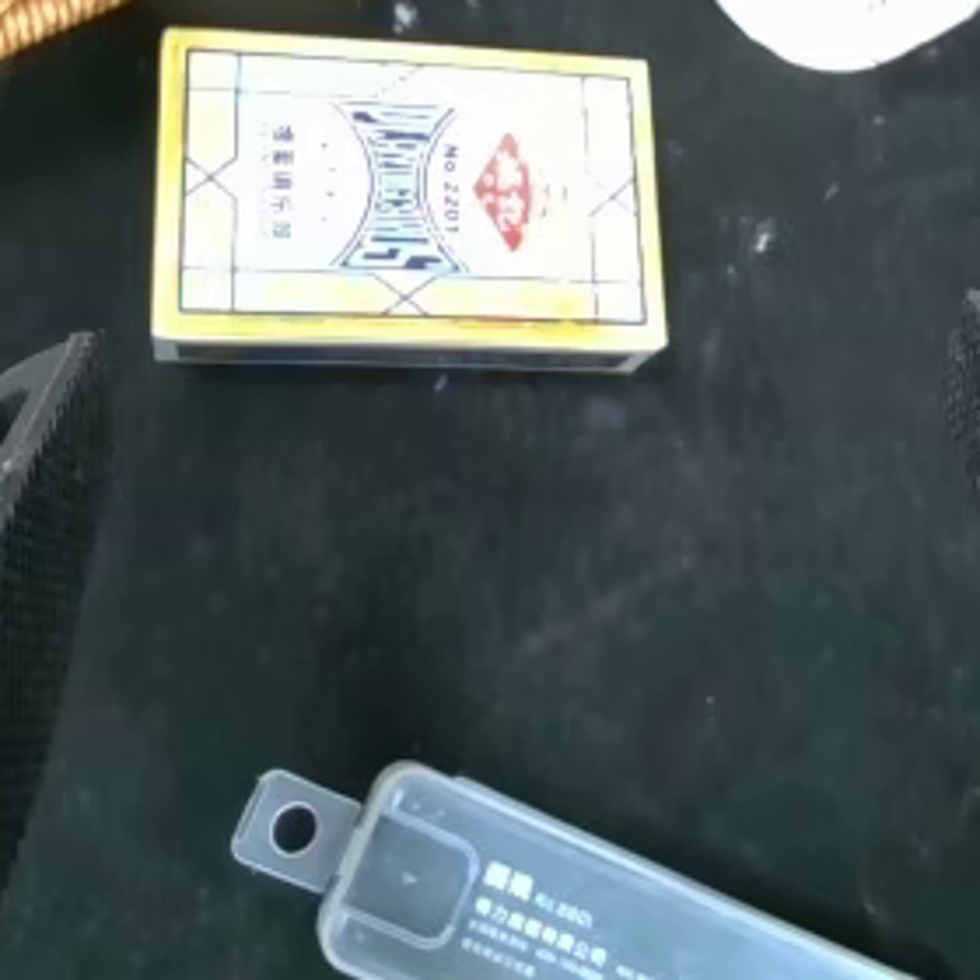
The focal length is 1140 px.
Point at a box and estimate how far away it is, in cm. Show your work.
Pixel: (407, 208)
Endpoints: (159, 194), (656, 211)
Span in the image = √((656 − 159)² + (211 − 194)²) = 497 px
Actual span ≈ 9.4 cm
Depth = focal length × actual span ÷ span in the image = 1140 × 9.4 ÷ 497 = 21.6 cm
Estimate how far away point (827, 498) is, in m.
0.231
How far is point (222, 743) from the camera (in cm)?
20.3
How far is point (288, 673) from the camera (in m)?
0.207
